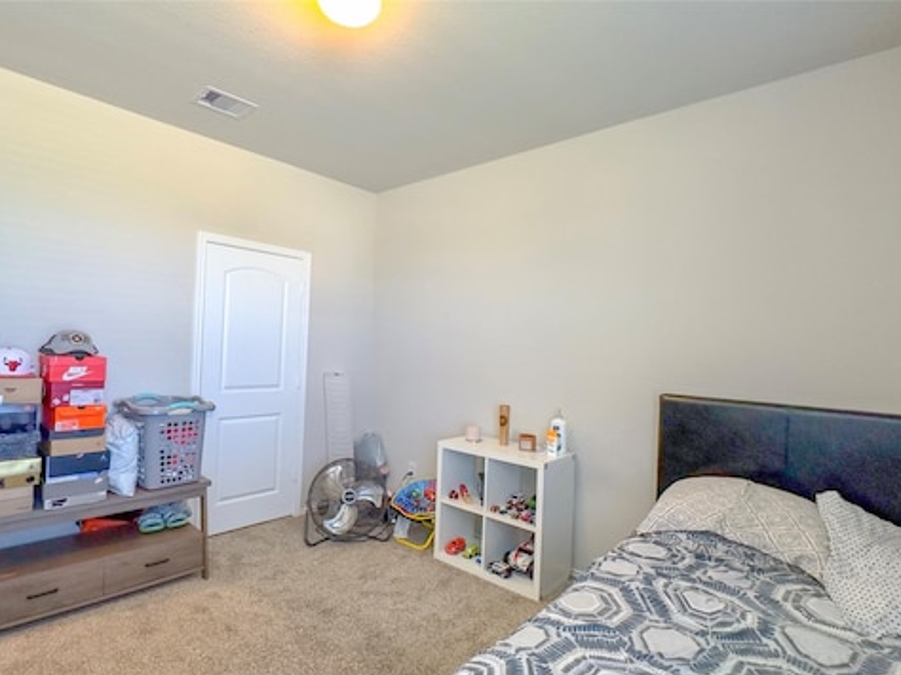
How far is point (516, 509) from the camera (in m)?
2.900
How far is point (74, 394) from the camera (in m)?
2.439
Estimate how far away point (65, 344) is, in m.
2.594
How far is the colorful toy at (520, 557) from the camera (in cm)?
279.6
